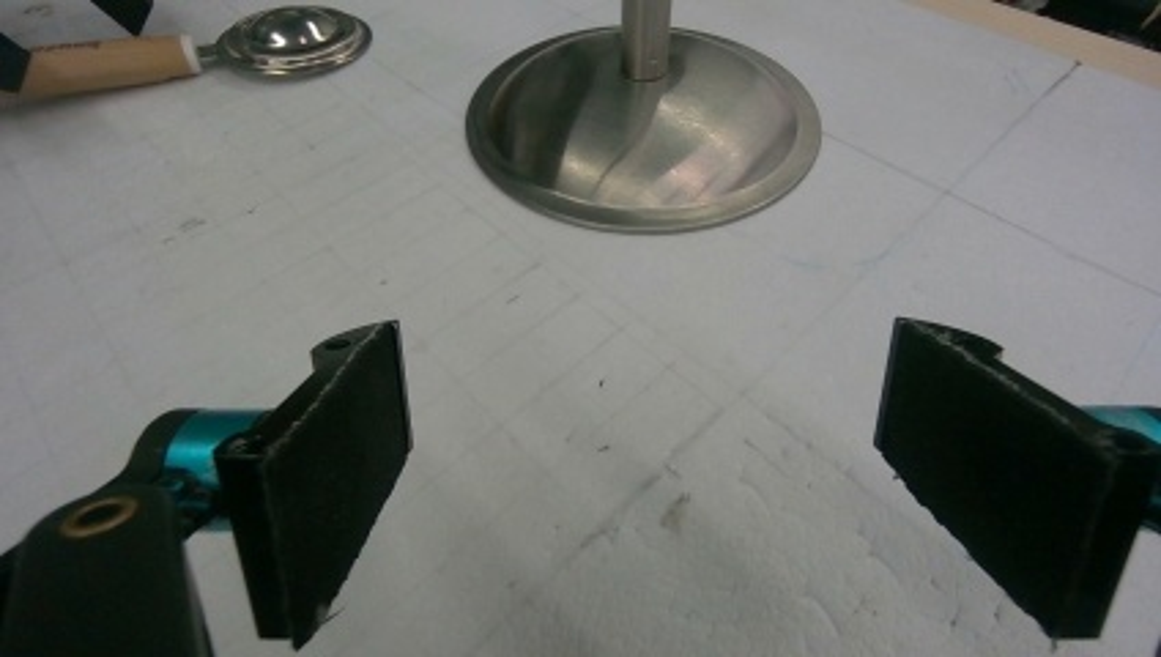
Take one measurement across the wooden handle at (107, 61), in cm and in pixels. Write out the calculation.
Real span ≈ 1.9 cm
Endpoints: (106, 43), (110, 89)
Span in pixels = sqrt((110 - 106)^2 + (89 - 43)^2) = 46 px
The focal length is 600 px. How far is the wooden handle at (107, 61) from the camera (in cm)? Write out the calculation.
Depth = focal length * real span / span in pixels = 600 * 1.9 / 46 = 24.8 cm
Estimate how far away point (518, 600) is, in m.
0.135
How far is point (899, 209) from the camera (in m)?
0.212
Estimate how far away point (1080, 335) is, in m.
0.175
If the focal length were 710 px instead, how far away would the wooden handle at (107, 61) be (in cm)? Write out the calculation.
Depth = focal length * real span / span in pixels = 710 * 1.9 / 46 = 29.3 cm
